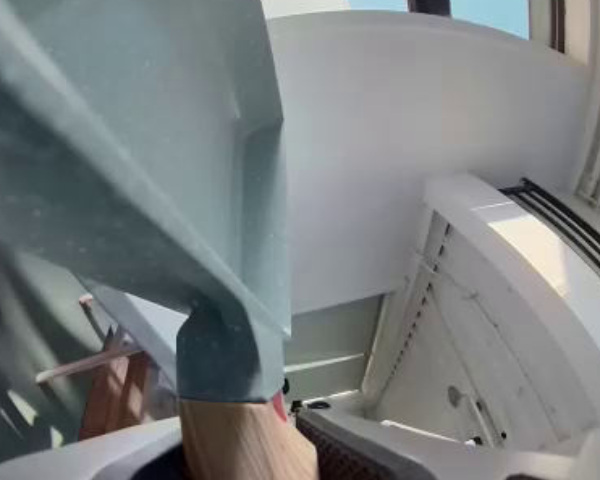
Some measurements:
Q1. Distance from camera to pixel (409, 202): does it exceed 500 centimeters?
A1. No

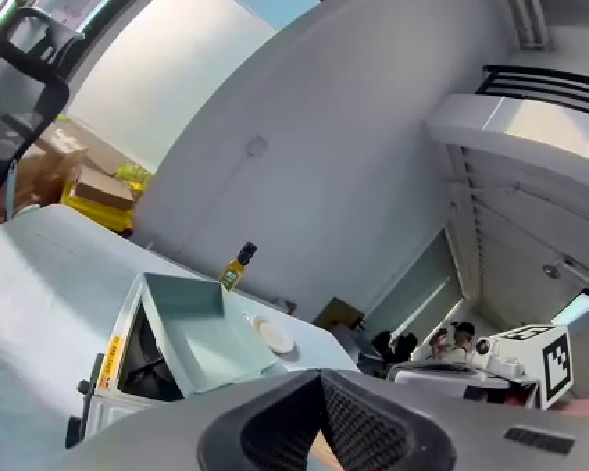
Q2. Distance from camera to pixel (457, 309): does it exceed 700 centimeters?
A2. No

